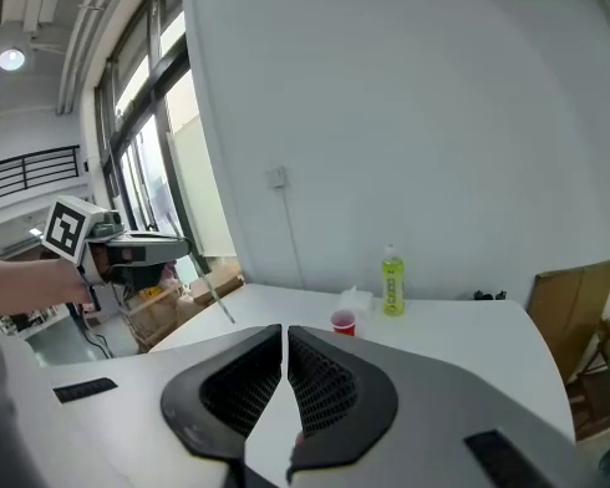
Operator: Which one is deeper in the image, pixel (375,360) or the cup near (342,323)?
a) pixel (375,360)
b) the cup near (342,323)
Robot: b
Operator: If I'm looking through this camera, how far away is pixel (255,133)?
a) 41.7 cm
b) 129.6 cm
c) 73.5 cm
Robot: c
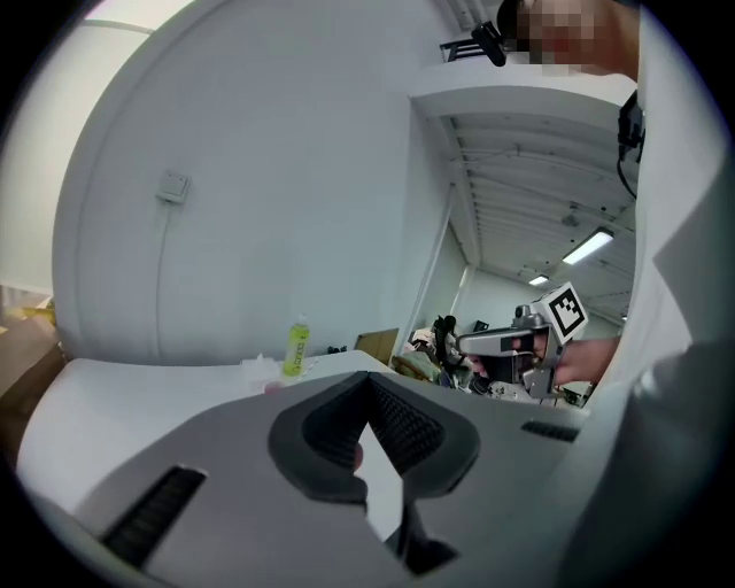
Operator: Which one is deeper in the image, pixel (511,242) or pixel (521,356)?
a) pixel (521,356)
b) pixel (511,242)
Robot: b
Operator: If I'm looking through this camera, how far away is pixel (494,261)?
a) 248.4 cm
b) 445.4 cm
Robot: b
